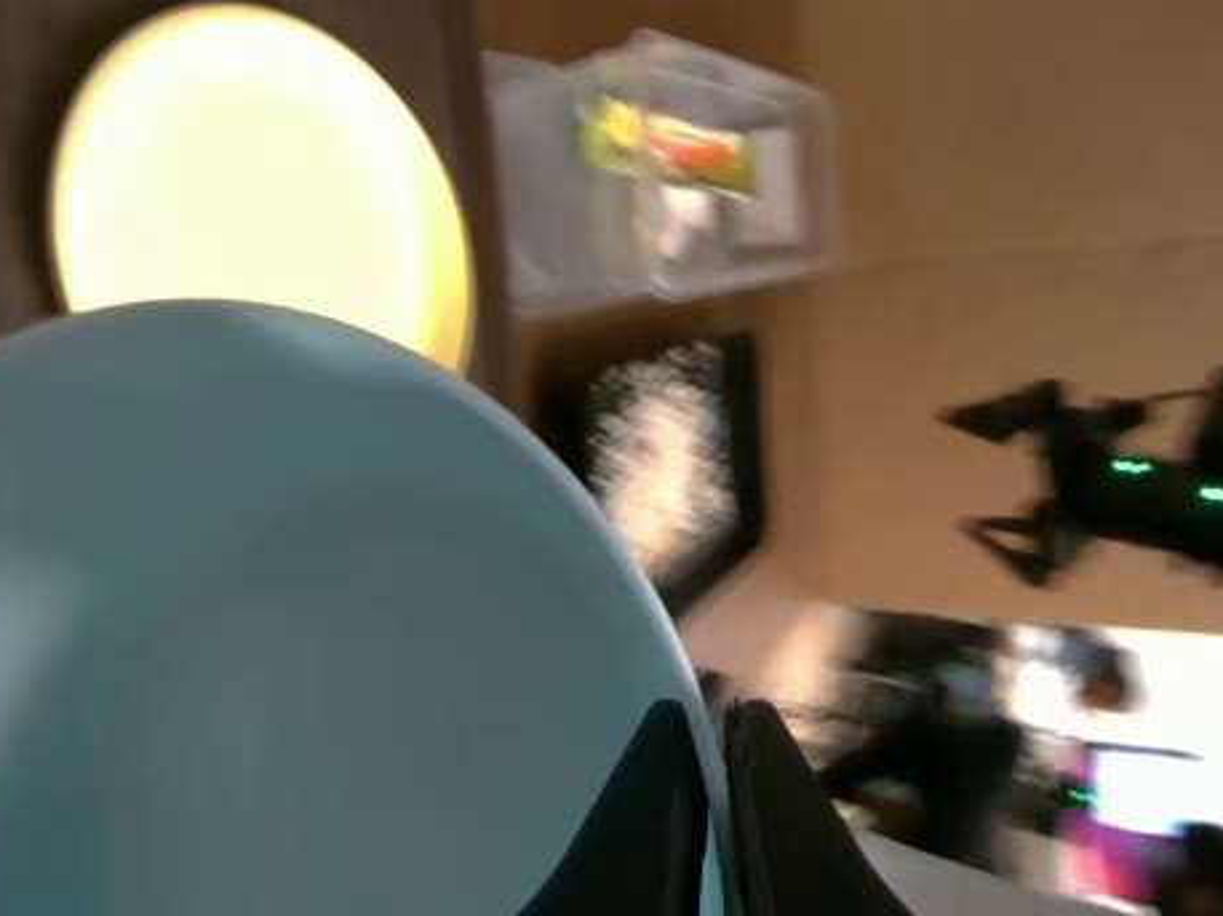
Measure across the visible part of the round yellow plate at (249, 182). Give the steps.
Real span: about 16.6 cm
Opposite edges: (60, 142), (456, 203)
Apparent span = sqrt((456 - 60)^2 + (203 - 142)^2) = 401 px
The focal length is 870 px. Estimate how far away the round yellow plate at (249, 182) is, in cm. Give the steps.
Distance from the camera = focal length * real span / apparent span = 870 * 16.6 / 401 = 36.0 cm
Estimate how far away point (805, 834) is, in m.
0.064
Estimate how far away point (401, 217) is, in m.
0.400
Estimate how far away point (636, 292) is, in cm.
60.9
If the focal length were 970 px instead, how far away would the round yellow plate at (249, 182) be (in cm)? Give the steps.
Distance from the camera = focal length * real span / apparent span = 970 * 16.6 / 401 = 40.2 cm
